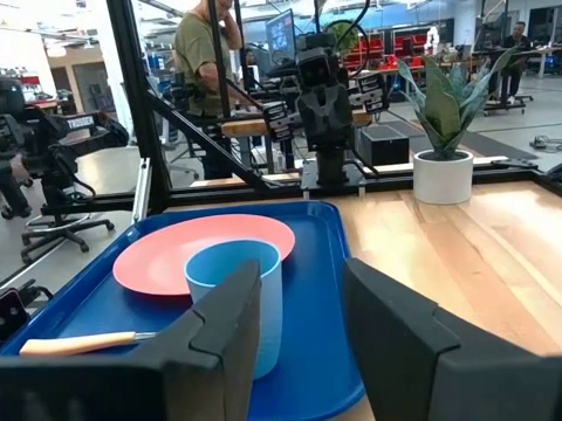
How far away does pixel 128,264 sit from the point where this was shot (cm)?
Answer:
It's 52.6 centimeters away.
How far away does pixel 410,388 sit from the point where this was shot (cm)?
Answer:
It's 7.0 centimeters away.
How far away does pixel 338,158 sit from the point where this was shot (cm)?
Answer:
It's 74.8 centimeters away.
How far away does pixel 360,211 sit from the point where this was shot (cm)?
Answer:
It's 66.6 centimeters away.
How far away does pixel 422,385 sit from the point where this was shot (cm)?
Answer:
It's 6.6 centimeters away.
How far away does pixel 192,240 sit from the point where this was shot (cm)?
Answer:
It's 60.9 centimeters away.
If I'm looking through this camera, how far away is pixel 230,270 (cm)?
Answer:
The depth is 34.3 centimeters.
